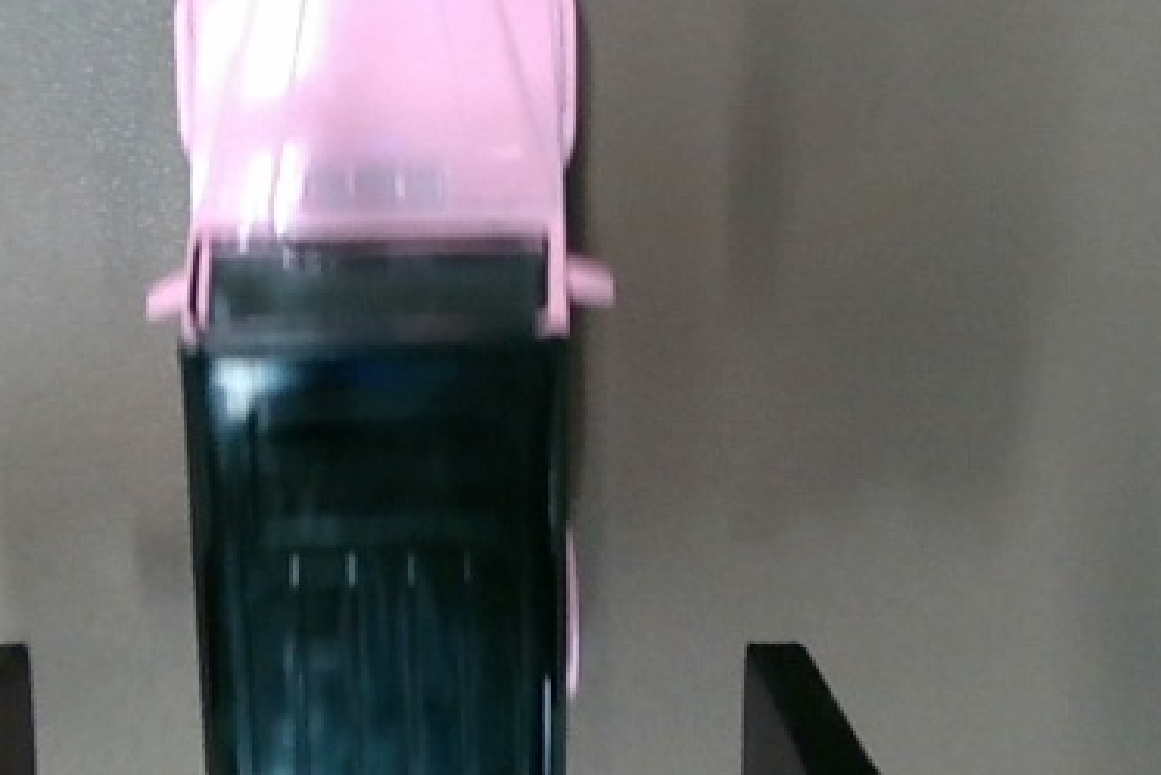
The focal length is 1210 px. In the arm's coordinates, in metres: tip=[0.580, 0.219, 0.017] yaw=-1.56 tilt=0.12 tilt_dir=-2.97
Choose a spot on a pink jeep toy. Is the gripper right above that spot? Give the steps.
Pink jeep toy: pixel (384, 493)
Going straight down, the gripper lands at: (391, 665)
Gap right in the image: about 0.001 m
Gap up in the image: about 0.030 m
Image right, in the arm's axes = (cos(yaw), sin(yaw)) = (cos(-1.56), sin(-1.56)) = (0.011, -1.000)
Image up, in the arm's axes = (-sin(yaw), cos(yaw)) = (1.000, 0.011)
Move = gap right * image right + gap up * image up = 0.001 * (0.011, -1.000) + 0.030 * (1.000, 0.011) = (0.030, -0.001) m
Goal = tip + move = (0.580, 0.219) + (0.030, -0.001) = (0.610, 0.218) m
Length of the move = sqrt(0.030^2 + (-0.001)^2) = 0.030 m
Lined up (within 0.02 m)? 0.030 >= 0.02, so no
